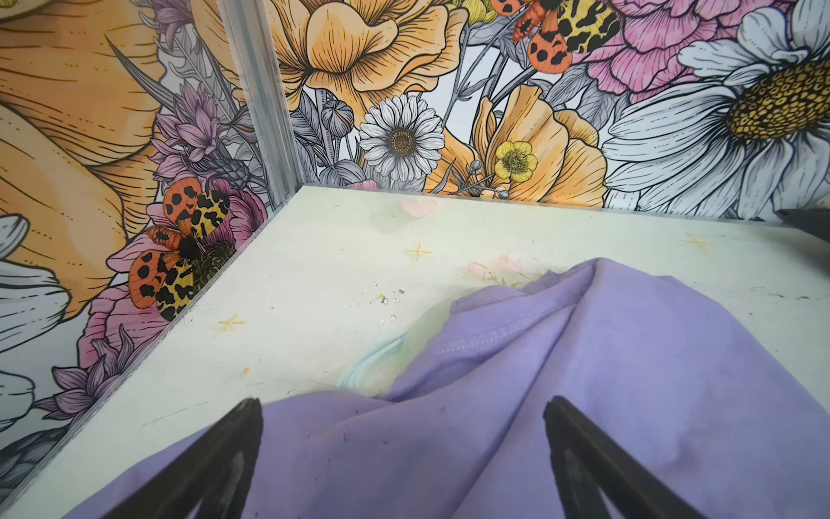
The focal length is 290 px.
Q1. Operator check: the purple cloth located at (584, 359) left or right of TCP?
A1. right

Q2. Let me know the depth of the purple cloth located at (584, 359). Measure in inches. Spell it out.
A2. seven inches

